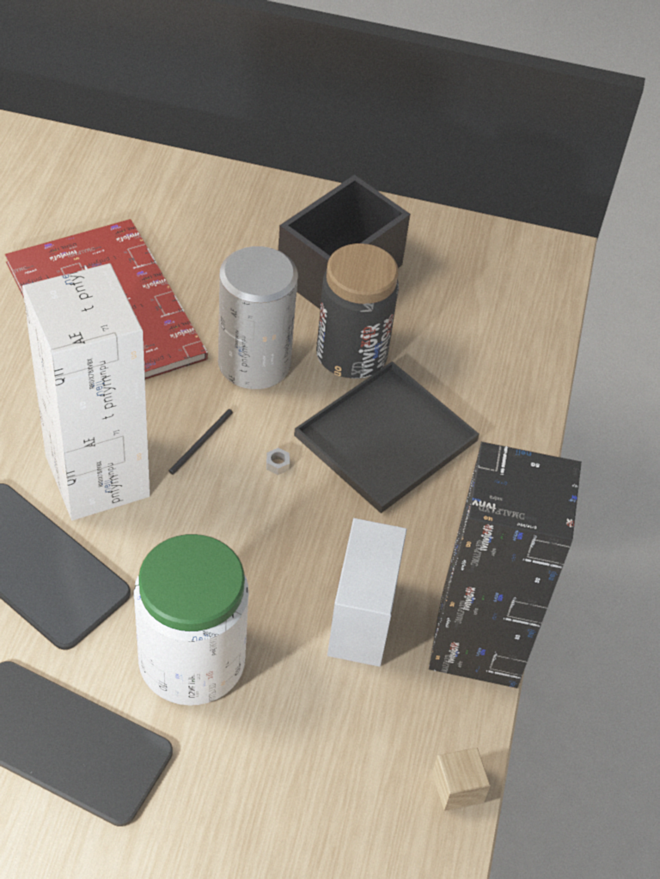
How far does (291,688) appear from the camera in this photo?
111.3 cm

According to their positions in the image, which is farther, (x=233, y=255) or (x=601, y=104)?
(x=601, y=104)

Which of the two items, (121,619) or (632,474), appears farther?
(632,474)

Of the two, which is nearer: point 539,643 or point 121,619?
point 121,619

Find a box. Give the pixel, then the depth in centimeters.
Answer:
(504, 563), 99.8 centimeters

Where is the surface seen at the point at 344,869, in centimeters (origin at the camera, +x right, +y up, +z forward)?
(1.0, -30.8, 102.8)

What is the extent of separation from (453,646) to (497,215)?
652mm

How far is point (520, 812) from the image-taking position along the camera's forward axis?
6.026ft

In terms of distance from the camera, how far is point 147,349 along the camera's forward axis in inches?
51.08

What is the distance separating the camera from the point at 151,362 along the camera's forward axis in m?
1.289

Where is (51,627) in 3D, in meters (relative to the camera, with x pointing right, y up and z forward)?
(-0.217, -0.147, 1.120)

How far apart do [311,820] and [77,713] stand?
0.629ft

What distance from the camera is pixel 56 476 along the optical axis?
1.204 m

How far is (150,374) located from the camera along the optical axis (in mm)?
1292

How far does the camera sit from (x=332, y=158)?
62.56 inches

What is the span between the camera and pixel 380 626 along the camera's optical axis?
1.082m

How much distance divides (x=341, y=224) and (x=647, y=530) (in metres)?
0.917

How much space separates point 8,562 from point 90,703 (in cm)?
14.5
